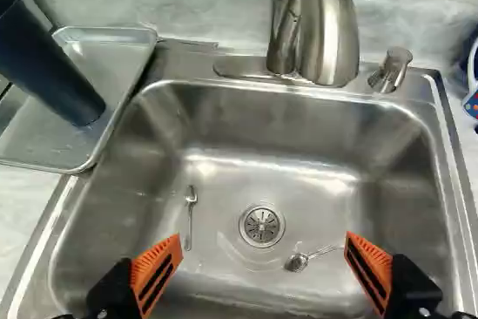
Q: Quick check: width of the drain?
A: 4.2 inches
Q: Can you estimate how far the faucet is from the drain?
A: 16.5 inches
Q: How far is the faucet from where the picture was taken?
A: 6.1 inches
